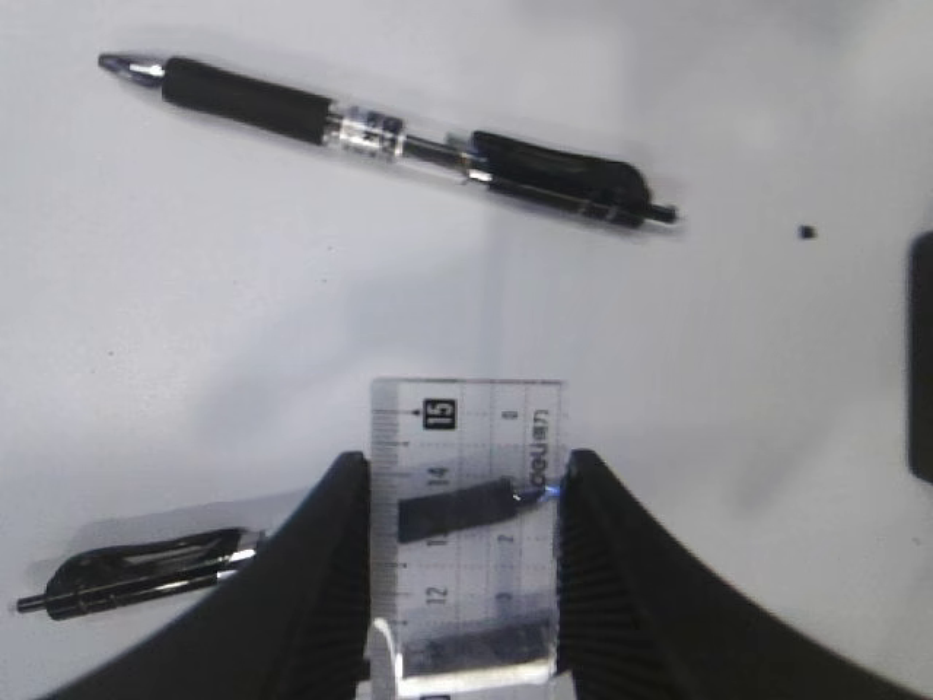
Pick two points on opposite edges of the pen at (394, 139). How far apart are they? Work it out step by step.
True size ≈ 14.7 cm
Edges: (106, 69), (674, 207)
Apparent size = √((674 − 106)² + (207 − 69)²) = 585 px
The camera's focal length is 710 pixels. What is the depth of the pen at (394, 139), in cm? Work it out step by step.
Depth = focal length × true size / apparent size = 710 × 14.7 / 585 = 17.8 cm
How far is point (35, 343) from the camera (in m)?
0.183
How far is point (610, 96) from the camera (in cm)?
18.9
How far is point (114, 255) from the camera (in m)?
0.182
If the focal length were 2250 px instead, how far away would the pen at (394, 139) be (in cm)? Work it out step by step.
Depth = focal length × true size / apparent size = 2250 × 14.7 / 585 = 56.5 cm
